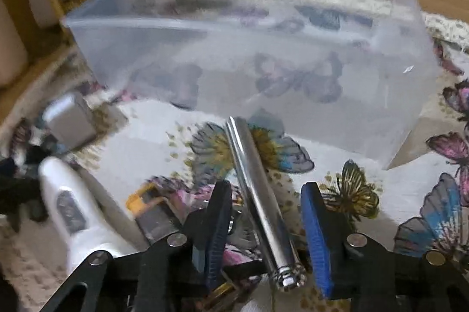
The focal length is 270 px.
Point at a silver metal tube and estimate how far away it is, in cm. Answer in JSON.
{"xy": [261, 194], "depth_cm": 12.7}
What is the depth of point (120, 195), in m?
0.143
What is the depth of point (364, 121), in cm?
13.2
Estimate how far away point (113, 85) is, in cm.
20.4
